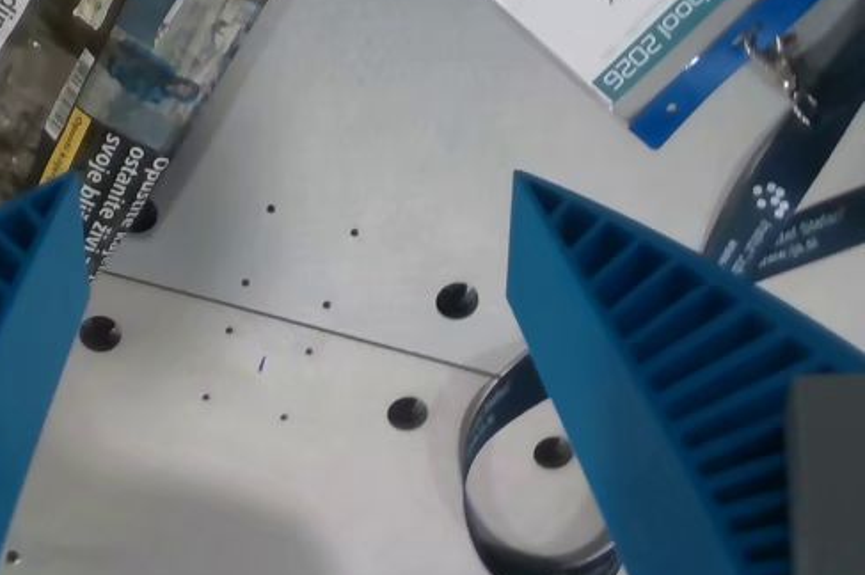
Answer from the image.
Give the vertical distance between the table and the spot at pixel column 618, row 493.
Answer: It's 29.8 centimetres up.
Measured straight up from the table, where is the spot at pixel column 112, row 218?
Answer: It's 3.5 centimetres up.
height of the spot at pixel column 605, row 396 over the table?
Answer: Its height is 29.2 centimetres.
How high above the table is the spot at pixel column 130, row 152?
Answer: Its height is 3.6 centimetres.
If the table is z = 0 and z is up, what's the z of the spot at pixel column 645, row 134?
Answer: Its height is 0.0 centimetres.
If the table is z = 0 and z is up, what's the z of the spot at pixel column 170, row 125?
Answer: Its height is 3.6 centimetres.
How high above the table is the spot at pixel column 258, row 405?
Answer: Its height is 0.0 centimetres.
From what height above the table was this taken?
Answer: It's 39.3 centimetres up.
